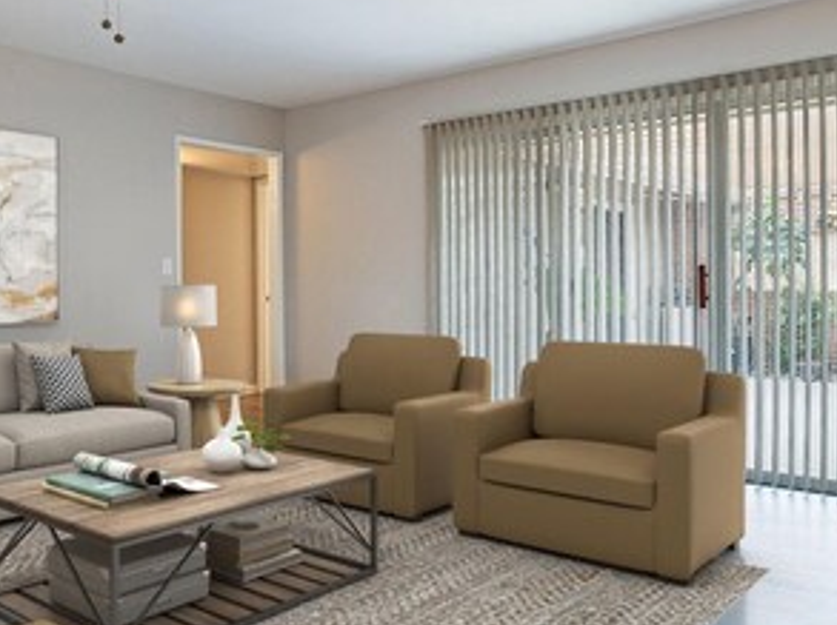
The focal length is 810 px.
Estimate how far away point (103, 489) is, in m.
2.697
